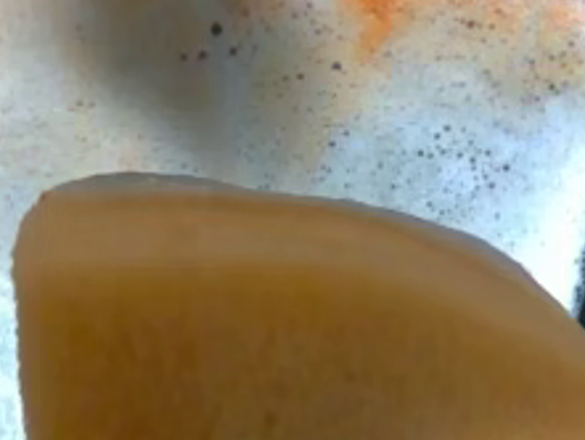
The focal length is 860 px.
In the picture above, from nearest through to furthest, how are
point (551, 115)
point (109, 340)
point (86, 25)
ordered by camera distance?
point (109, 340)
point (86, 25)
point (551, 115)

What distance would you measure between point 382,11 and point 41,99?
82mm

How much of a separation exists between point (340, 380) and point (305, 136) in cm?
11.6

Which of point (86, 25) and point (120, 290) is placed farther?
point (86, 25)

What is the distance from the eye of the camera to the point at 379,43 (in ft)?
0.682

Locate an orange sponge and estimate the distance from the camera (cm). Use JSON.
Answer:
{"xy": [303, 377], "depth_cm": 9.8}

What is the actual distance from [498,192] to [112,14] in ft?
0.336

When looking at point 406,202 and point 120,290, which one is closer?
point 120,290

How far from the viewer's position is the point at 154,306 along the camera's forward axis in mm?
95

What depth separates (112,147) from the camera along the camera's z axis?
0.662 ft

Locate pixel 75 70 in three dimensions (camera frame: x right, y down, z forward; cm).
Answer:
(-5.0, -3.4, 19.8)

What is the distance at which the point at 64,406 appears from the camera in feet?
0.309

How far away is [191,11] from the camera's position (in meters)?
0.200

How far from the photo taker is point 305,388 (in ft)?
0.320

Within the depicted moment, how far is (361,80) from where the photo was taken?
0.684 ft

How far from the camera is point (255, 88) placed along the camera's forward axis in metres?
0.205

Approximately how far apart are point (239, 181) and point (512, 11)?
76 millimetres

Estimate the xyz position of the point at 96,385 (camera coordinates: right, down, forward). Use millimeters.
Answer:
(-22, 18, 94)
